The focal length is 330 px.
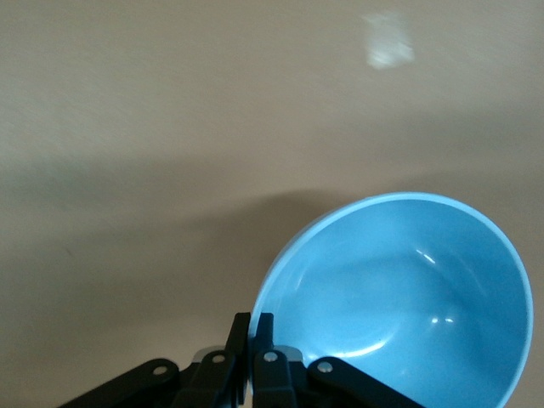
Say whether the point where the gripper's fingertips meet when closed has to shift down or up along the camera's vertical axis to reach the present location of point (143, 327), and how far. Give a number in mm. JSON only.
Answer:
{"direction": "down", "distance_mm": 27}

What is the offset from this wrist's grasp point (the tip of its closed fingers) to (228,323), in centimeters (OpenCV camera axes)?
(-2.4, 2.4, 8.1)

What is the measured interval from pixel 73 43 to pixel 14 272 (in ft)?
0.52

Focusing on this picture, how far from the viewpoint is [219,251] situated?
230 millimetres

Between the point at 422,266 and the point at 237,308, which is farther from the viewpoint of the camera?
the point at 237,308

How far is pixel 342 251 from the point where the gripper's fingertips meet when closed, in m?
0.06

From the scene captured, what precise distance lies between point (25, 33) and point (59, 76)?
2.8 cm

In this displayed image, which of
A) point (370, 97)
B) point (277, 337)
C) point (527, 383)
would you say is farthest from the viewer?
point (527, 383)

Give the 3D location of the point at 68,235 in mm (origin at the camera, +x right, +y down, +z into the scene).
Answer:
(-141, 19, 224)

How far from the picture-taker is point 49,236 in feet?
0.73

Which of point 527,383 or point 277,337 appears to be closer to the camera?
point 277,337

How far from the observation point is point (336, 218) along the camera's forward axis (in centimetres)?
13.7

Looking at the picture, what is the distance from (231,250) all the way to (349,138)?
11.1cm

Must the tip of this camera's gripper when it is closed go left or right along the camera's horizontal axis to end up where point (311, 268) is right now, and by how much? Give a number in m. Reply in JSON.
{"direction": "right", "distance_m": 0.029}

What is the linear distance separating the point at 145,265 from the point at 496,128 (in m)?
0.26

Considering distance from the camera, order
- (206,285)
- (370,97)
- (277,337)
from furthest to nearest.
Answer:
(206,285) → (370,97) → (277,337)

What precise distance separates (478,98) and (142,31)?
0.22 meters

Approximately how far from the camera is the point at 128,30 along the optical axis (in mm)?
196

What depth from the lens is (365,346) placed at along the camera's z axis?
0.582 feet

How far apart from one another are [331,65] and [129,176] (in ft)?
0.49

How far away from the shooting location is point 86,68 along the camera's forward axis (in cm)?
19.9

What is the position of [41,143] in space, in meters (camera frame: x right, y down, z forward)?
(-0.149, -0.041, 0.209)

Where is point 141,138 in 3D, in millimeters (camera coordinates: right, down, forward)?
(-85, -44, 211)

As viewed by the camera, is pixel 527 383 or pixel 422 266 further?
pixel 527 383

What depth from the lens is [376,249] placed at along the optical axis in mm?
169

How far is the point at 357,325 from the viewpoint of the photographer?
0.581 feet

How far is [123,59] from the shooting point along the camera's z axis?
199 millimetres
